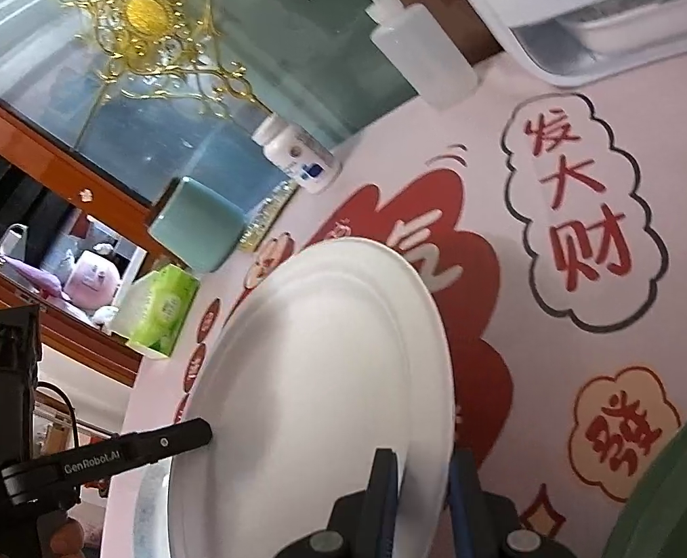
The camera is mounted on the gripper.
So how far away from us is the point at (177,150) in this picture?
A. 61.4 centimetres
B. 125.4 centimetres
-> A.
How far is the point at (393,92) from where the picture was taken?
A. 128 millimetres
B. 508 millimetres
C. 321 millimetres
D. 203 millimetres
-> B.
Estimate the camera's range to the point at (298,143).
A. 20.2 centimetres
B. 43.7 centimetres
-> B.
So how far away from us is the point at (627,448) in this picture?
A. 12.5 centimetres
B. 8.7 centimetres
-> A.
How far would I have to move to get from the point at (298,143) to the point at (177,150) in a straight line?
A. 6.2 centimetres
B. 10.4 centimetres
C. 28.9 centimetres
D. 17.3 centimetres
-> C.
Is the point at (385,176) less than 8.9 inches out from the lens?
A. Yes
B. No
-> B.
